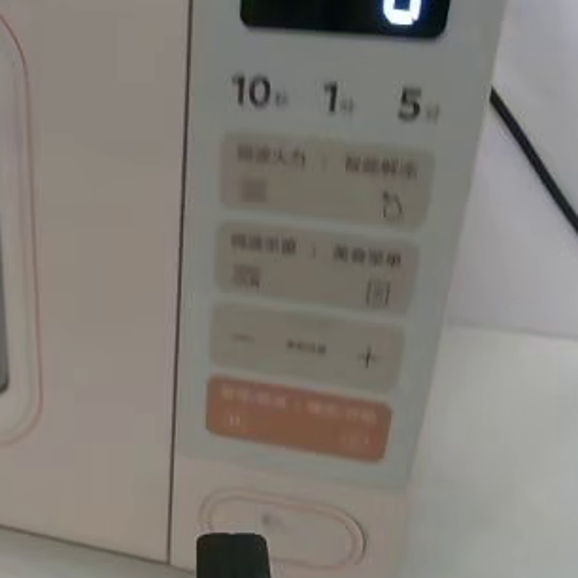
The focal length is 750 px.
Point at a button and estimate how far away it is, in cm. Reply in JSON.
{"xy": [318, 537], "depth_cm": 25.5}
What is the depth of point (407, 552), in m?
0.309
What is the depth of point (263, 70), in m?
0.198
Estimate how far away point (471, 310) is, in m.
0.512
